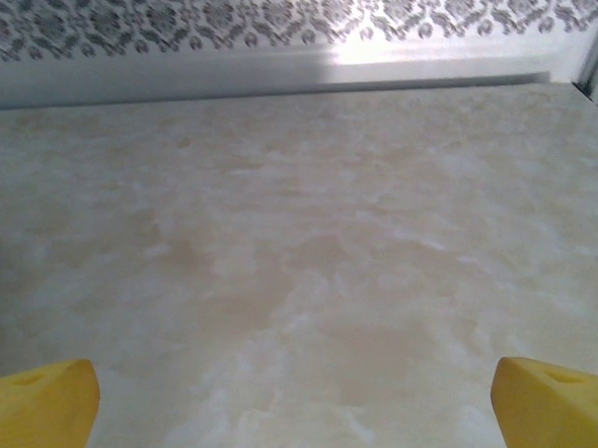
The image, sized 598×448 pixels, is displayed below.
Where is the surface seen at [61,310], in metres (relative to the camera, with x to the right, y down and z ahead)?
(-0.137, 0.050, 0.225)

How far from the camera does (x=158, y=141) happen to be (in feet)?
1.17

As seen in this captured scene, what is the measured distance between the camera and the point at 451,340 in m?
0.20

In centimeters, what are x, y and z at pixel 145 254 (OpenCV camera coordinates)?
(-9.9, 2.0, 25.4)

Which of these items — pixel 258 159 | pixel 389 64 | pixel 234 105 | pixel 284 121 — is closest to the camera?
pixel 258 159

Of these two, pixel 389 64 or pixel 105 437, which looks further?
pixel 389 64

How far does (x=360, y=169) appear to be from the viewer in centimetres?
30.8

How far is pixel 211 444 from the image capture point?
16.9 centimetres

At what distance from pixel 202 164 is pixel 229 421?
0.21m

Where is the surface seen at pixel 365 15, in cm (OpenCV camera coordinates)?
(6.6, -20.8, 39.9)

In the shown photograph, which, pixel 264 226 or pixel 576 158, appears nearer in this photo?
pixel 264 226

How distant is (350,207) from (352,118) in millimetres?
126

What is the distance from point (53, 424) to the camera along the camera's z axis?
76 mm

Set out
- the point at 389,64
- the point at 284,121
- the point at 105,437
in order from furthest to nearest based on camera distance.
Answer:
the point at 389,64 → the point at 284,121 → the point at 105,437

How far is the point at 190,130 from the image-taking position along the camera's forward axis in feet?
1.21

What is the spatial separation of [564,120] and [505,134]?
2.39 inches

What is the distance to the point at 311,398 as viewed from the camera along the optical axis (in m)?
0.18

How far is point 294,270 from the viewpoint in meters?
0.24

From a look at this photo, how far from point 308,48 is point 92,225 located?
0.925 ft

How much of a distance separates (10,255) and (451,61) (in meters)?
0.44

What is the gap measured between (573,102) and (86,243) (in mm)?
426

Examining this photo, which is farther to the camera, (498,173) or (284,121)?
(284,121)

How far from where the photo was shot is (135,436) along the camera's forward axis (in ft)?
0.57
